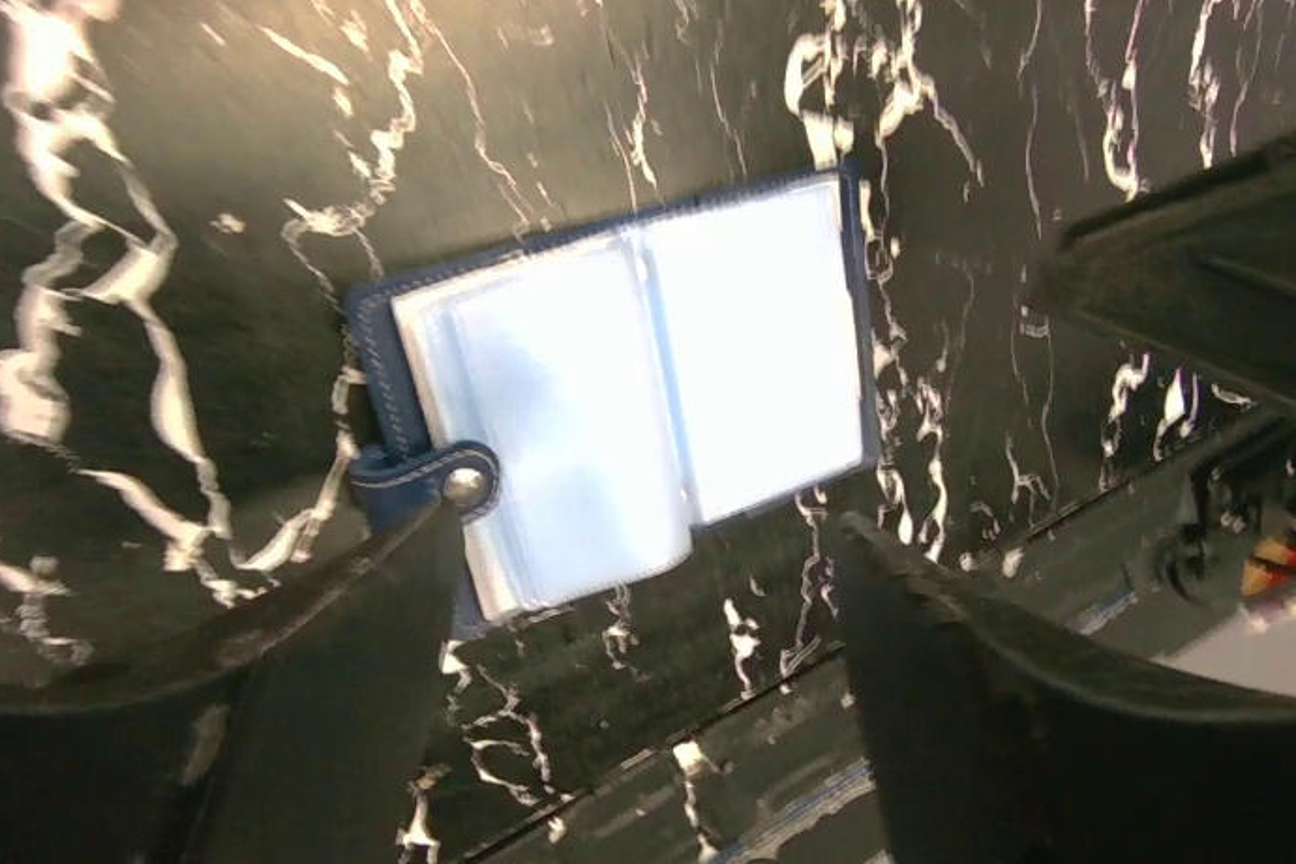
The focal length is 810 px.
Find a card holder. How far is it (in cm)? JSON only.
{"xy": [634, 443], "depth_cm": 22.6}
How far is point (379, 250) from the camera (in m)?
0.20
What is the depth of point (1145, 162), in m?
0.32
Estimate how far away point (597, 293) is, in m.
0.21
